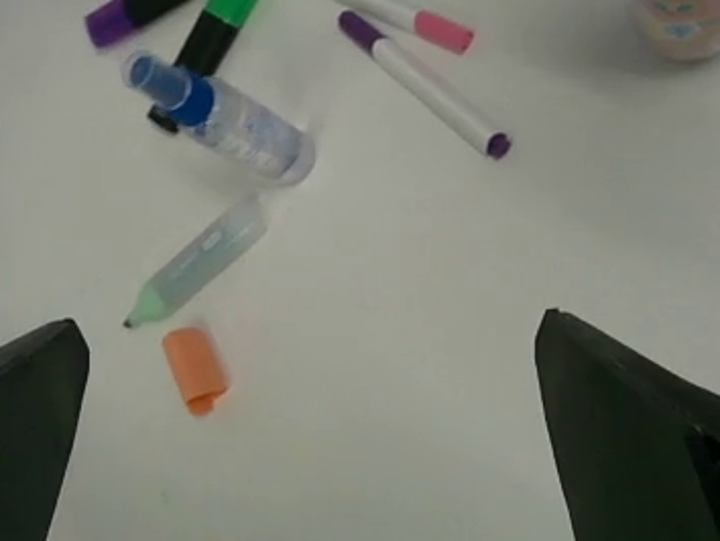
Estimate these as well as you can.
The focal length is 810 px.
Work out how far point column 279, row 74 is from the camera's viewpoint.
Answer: 44.6 cm
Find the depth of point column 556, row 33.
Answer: 38.2 cm
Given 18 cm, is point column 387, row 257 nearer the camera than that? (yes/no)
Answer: no
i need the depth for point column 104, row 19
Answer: 49.1 cm
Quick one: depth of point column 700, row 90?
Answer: 35.0 cm
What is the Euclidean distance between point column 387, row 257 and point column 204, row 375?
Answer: 11.5 cm
